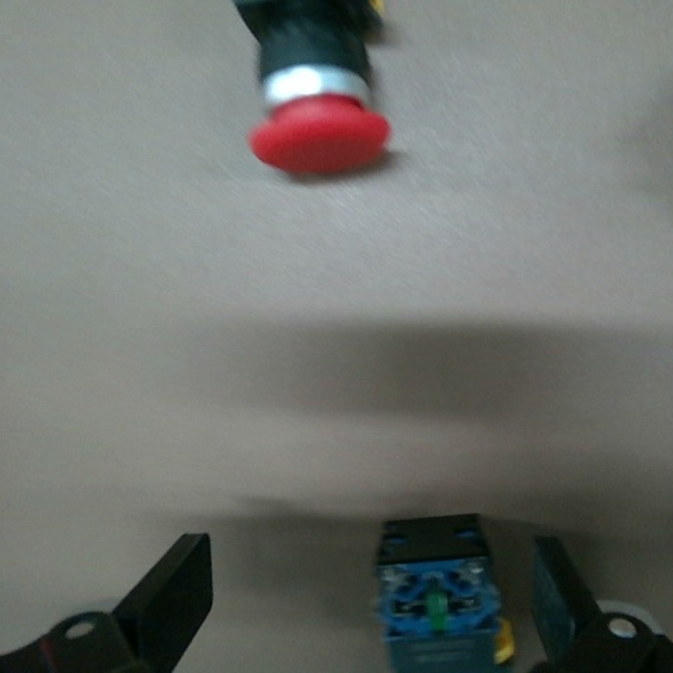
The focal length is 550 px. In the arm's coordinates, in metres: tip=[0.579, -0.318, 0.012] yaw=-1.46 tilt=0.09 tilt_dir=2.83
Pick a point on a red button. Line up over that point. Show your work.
Red button: pixel (316, 133)
Going straight down, the gripper lands at: (378, 515)
Error right in the picture ≈ -0.011 m
Error up in the picture ≈ 0.120 m
Picture right, in the arm's axes = (cos(yaw), sin(yaw)) = (cos(-1.46), sin(-1.46)) = (0.111, -0.994)
Picture up, in the arm's axes = (-sin(yaw), cos(yaw)) = (0.994, 0.111)
Move = error right * picture right + error up * picture up = -0.011 * (0.111, -0.994) + 0.120 * (0.994, 0.111) = (0.118, 0.024) m
Goal = tip + move = (0.579, -0.318) + (0.118, 0.024) = (0.697, -0.294) m
Length of the move = sqrt(0.118^2 + 0.024^2) = 0.120 m
Lined up before moving (within 0.02 m)? 0.120 >= 0.02, so no
